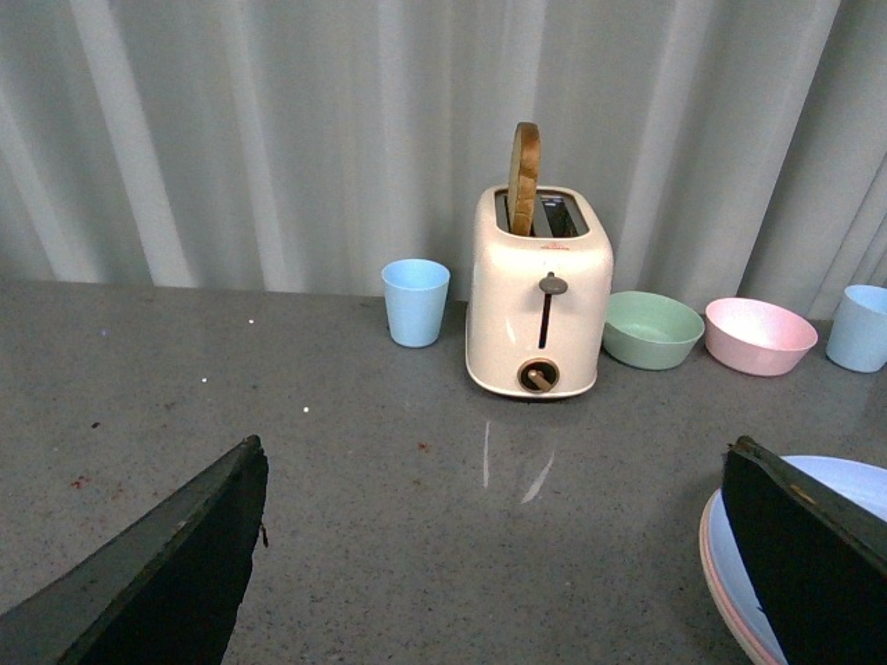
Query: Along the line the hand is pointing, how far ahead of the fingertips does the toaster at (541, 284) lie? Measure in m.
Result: 0.358 m
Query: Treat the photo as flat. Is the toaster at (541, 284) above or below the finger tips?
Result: Above
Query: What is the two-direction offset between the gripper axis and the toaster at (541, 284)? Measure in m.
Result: Right by 0.076 m; down by 0.126 m
